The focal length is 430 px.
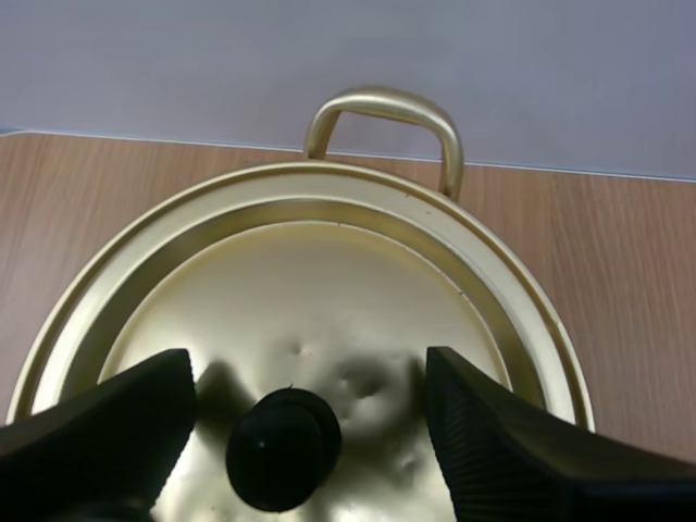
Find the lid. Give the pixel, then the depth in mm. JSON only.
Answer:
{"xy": [327, 283], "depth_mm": 135}

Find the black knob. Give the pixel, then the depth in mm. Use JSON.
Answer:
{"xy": [284, 448], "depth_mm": 98}

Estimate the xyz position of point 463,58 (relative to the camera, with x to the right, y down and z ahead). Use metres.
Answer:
(0.038, -0.071, 0.147)

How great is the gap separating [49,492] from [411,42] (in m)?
0.15

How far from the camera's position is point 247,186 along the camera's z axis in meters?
0.14

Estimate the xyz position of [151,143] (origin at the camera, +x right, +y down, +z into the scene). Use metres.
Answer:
(-0.111, -0.064, 0.229)

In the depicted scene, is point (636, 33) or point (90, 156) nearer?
point (636, 33)

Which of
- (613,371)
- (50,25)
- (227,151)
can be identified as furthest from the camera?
(227,151)

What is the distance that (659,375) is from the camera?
0.19 metres

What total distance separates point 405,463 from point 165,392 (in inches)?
2.71

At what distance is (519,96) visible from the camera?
0.17 m

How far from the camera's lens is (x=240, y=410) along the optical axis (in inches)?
4.91

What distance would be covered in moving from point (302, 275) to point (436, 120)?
6.2cm

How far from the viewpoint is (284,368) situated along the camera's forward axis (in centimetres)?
12.7

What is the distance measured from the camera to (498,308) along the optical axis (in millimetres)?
131

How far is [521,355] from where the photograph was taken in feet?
0.42

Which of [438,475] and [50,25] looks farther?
[50,25]

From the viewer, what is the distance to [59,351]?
0.420 ft

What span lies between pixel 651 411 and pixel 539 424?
0.539ft
